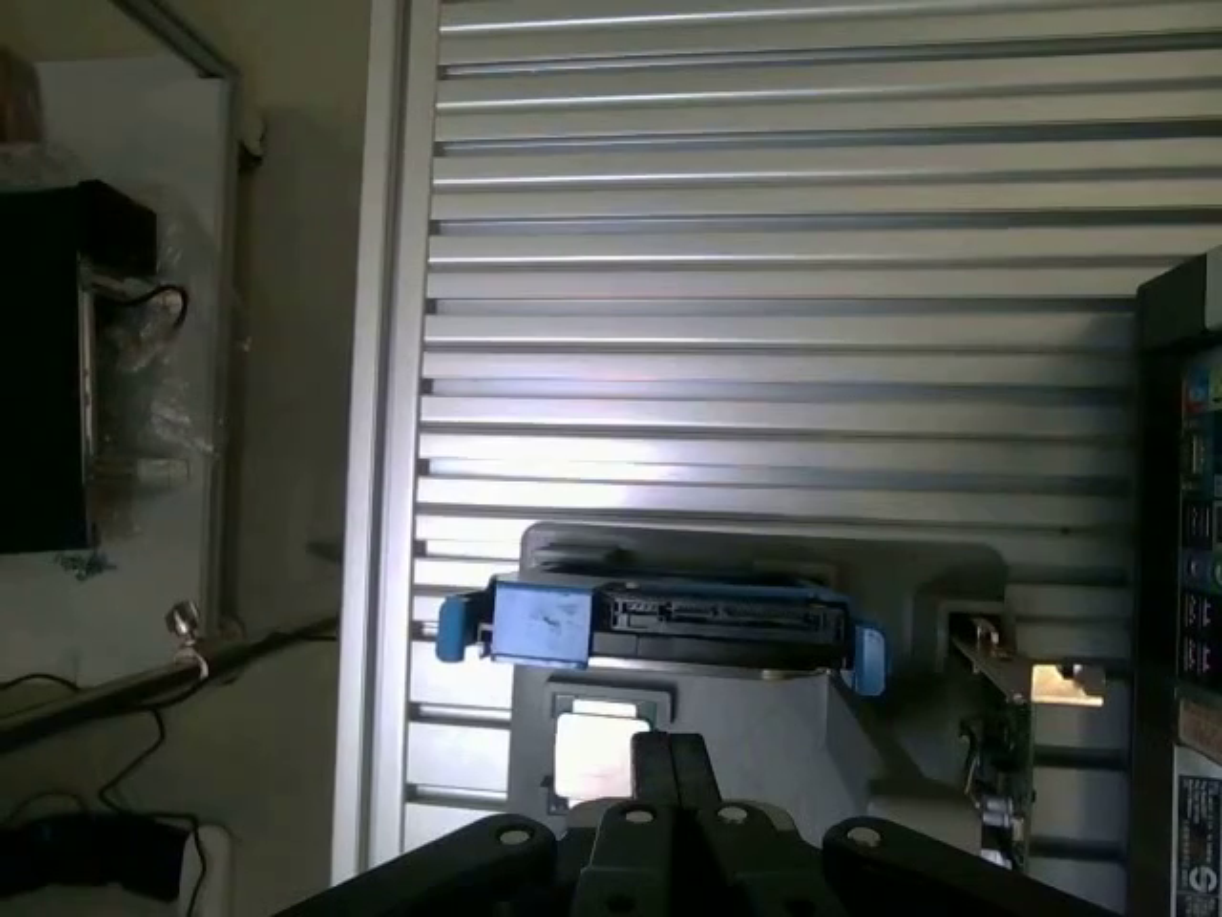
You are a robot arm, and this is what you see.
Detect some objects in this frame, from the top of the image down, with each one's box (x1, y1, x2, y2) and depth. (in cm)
black electronic device: [0, 181, 157, 554]; 106.0 cm
black electronic device: [1128, 250, 1222, 915]; 30.4 cm
black electronic device: [435, 554, 882, 671]; 19.8 cm
metal mechanical part: [164, 600, 210, 680]; 116.5 cm
metal mechanical part: [951, 615, 1056, 871]; 26.6 cm
black electronic device: [0, 812, 191, 902]; 128.4 cm

